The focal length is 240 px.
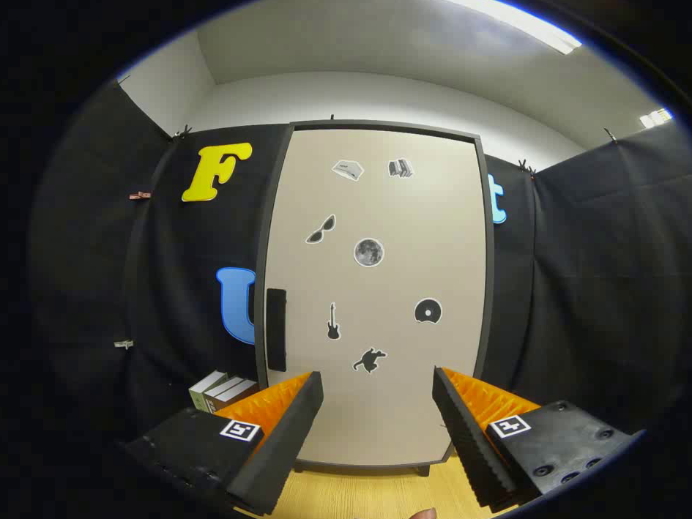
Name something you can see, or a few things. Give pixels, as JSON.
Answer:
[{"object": "boxes", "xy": [222, 388]}]

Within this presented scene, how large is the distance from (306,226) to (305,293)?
117mm

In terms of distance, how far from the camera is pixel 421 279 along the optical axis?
34.1 cm

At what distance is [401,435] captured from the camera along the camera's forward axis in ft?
1.041

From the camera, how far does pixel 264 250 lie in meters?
0.366

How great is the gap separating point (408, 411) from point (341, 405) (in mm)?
116

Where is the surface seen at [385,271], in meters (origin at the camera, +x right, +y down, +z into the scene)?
(0.057, 0.021, 0.347)

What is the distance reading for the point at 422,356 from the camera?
32.6 centimetres

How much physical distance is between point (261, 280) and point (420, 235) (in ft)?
0.845

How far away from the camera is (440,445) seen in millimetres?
307

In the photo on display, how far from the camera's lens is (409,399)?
320mm

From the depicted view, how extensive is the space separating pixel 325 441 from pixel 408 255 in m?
0.428

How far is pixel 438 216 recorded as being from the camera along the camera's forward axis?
1.154 feet

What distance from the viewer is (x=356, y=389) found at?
32.9cm

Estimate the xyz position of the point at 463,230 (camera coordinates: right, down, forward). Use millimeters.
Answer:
(183, -54, 345)
